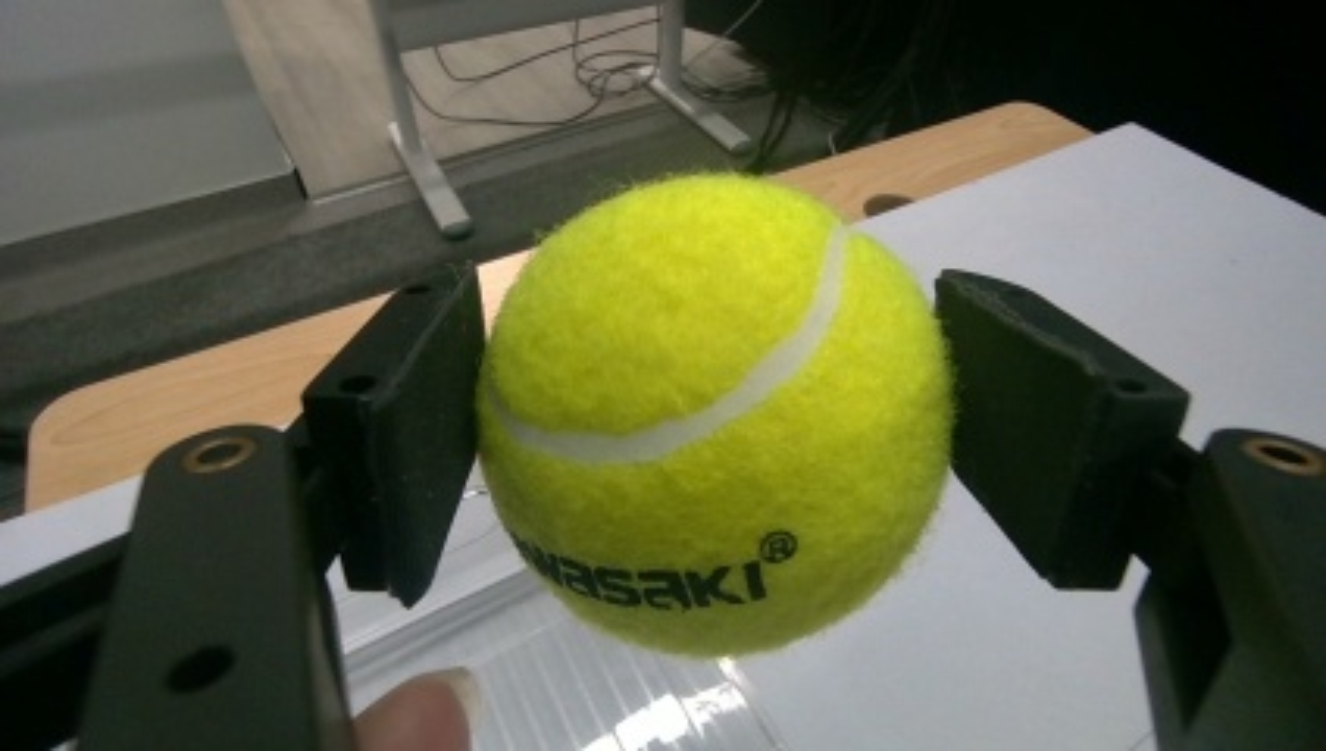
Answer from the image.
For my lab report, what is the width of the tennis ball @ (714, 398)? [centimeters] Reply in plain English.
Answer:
To grasp the tennis ball @ (714, 398), the gripper must open about 5.5 centimeters.
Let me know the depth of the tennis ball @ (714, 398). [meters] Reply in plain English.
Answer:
Relative to the camera, the tennis ball @ (714, 398) sits at a depth of 0.065 meters.
